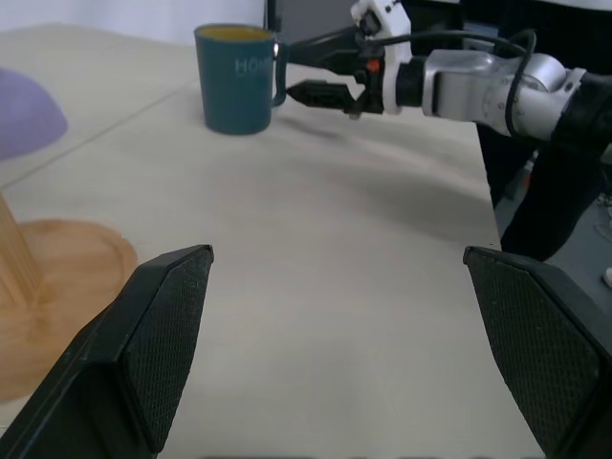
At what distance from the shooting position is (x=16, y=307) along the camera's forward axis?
197 mm

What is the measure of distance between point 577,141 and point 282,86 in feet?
0.953

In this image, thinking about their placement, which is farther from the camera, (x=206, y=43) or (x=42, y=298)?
(x=206, y=43)

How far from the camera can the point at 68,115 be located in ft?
1.358

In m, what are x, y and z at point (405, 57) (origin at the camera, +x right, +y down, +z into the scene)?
(0.092, -0.160, 0.346)

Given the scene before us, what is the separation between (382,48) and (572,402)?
347 millimetres

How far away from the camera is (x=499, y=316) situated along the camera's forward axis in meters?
0.084

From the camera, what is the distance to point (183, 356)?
8.0 cm

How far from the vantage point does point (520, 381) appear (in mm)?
76

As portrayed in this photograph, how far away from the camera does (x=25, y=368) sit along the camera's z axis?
0.177 m

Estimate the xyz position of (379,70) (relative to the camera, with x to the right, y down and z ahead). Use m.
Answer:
(0.070, -0.153, 0.357)

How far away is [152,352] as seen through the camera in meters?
0.066

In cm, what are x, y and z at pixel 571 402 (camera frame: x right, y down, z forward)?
(4.4, 2.9, 6.2)

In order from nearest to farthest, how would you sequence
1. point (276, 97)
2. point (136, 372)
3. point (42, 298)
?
point (136, 372) < point (42, 298) < point (276, 97)

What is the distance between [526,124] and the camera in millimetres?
301

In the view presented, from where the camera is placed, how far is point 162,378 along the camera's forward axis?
0.070 meters

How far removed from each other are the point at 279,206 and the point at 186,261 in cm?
22.8

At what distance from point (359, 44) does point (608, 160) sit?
232 mm

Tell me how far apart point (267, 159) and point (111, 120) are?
0.188 m

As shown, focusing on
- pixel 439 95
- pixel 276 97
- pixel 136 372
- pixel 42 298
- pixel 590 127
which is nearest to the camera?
pixel 136 372

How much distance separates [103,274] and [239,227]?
0.321ft

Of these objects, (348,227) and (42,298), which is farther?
(348,227)

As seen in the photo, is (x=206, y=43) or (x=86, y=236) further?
(x=206, y=43)
